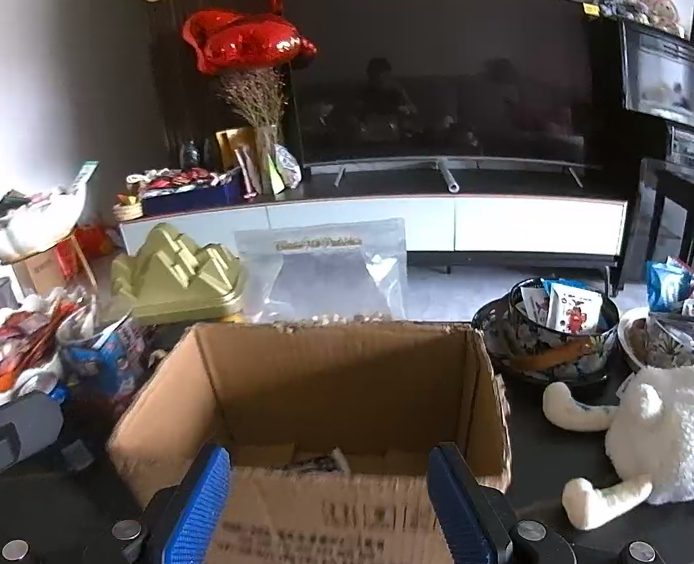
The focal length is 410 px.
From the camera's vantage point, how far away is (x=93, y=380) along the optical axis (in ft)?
1.212

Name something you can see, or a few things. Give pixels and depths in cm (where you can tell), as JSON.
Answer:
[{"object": "open box", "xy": [323, 414], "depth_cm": 34.6}, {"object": "white plush toy", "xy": [679, 440]}]

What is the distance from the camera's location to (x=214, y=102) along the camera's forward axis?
1565 mm

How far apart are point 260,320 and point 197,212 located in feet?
3.393

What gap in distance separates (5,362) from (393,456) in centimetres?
48.4

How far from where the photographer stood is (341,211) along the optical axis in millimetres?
1362

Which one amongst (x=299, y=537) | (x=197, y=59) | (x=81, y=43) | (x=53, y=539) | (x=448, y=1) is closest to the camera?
(x=299, y=537)

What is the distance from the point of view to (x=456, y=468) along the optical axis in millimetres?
96

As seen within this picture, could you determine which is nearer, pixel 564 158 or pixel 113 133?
pixel 564 158

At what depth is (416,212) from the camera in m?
1.337

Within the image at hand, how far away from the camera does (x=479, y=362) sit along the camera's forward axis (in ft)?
0.877

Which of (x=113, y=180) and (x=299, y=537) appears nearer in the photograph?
(x=299, y=537)

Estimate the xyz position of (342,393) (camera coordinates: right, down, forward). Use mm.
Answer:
(-4, 94, 332)

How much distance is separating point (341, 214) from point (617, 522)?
4.014 ft

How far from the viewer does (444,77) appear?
1383 mm

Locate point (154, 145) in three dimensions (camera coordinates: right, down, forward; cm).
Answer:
(-168.7, -127.8, 323.1)

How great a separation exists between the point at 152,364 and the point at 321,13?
1.422 m

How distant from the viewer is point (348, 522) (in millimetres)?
188
